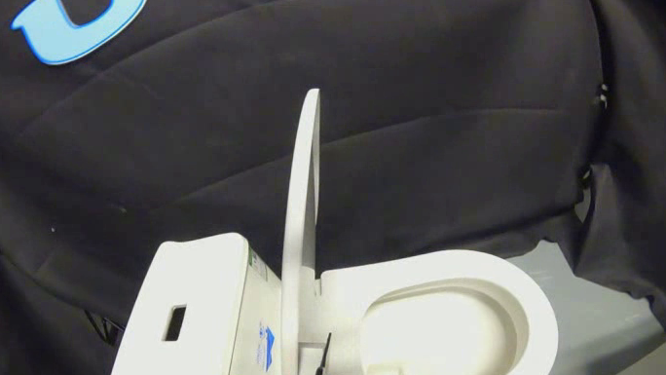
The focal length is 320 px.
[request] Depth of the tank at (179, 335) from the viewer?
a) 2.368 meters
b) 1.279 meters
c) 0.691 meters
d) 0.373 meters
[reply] d
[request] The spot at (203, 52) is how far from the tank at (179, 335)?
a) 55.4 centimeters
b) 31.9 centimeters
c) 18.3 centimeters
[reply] a
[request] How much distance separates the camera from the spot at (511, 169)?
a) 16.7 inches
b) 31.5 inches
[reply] b
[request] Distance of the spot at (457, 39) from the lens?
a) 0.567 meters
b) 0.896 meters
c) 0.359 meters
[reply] a
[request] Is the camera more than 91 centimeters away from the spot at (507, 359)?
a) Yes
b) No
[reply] b
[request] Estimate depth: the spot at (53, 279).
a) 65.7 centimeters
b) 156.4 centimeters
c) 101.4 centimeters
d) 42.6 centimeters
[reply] a
